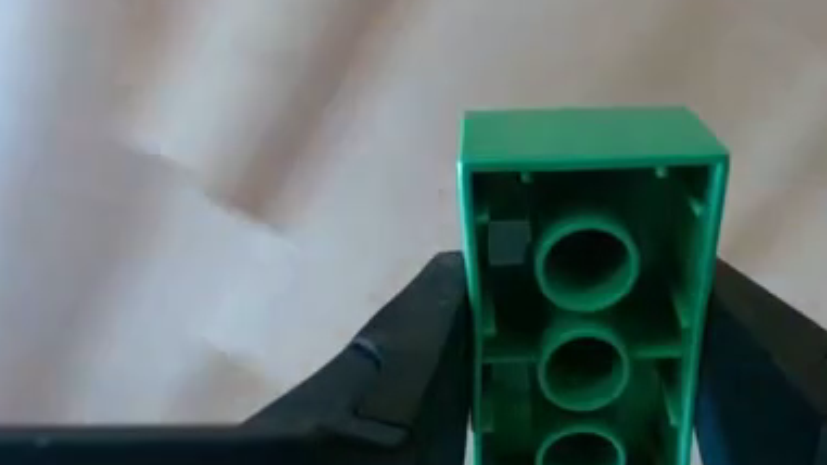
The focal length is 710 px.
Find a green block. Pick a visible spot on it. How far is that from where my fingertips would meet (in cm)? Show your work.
Where the fingertips would meet: pixel (577, 291), depth: about 11.0 cm
Green block: pixel (591, 183), depth: about 8.6 cm
Ahead = object depth - fingertip depth = 8.6 - 11.0 = -2.4 cm
Right of the fingertips: about 0.0 cm
Down from the fingertips: about -1.7 cm
Straight-line distance = sqrt(ahead^2 + right^2 + down^2) = sqrt((-2.4)^2 + 0.0^2 + (-1.7)^2) = 2.9 cm
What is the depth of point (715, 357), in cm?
8.3
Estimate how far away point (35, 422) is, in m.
0.211
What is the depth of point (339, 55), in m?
0.164
